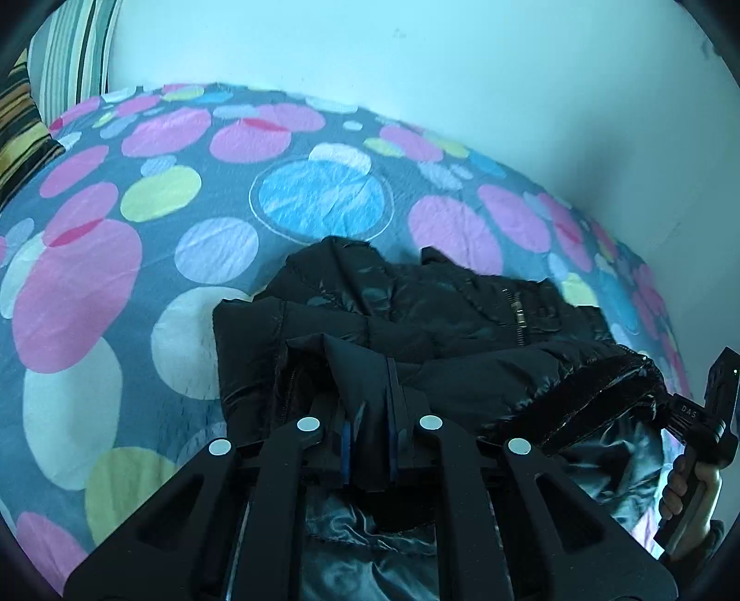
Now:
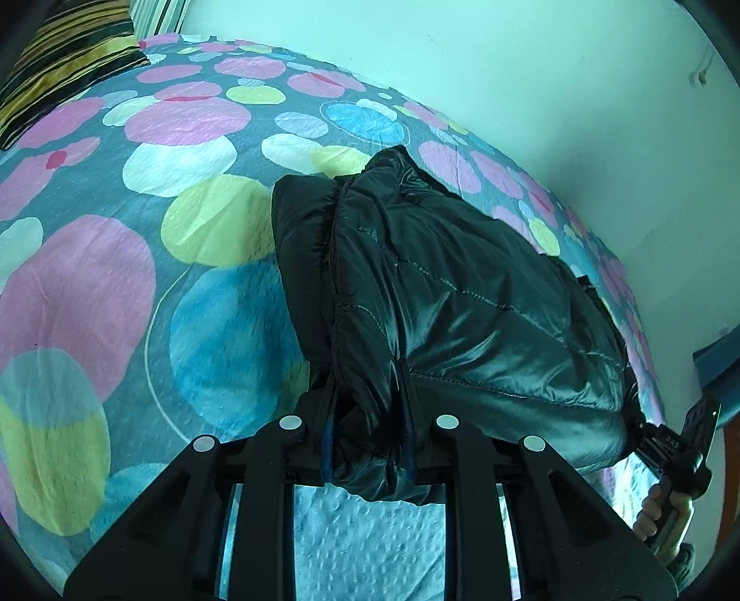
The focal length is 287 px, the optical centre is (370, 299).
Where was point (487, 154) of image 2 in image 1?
[497, 181]
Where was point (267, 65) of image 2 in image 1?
[188, 122]
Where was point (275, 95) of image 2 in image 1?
[187, 184]
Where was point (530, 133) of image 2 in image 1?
[542, 139]
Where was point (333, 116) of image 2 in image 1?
[269, 204]
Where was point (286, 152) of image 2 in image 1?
[188, 348]
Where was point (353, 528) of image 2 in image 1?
out of view
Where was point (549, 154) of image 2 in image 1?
[566, 161]
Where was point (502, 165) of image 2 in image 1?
[516, 193]
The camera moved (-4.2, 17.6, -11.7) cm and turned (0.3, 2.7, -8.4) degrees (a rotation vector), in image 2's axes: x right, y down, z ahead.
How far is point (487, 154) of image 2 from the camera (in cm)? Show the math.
In image 1: (497, 181)
Lens distortion: too large to triangulate
Estimated depth ≈ 60.8 cm
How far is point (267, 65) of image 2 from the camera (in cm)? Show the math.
In image 1: (188, 122)
Lens distortion: too large to triangulate
Estimated depth ≈ 42.5 cm
